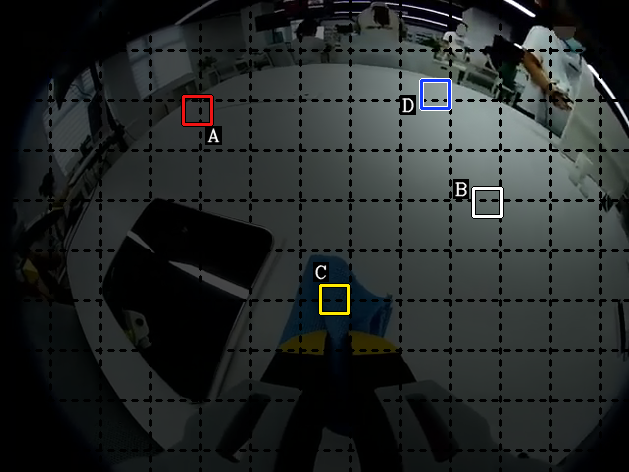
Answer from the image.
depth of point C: 111 millimetres
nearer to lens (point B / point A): Point B
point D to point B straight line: 470 millimetres
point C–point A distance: 712 millimetres
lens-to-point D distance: 431 millimetres
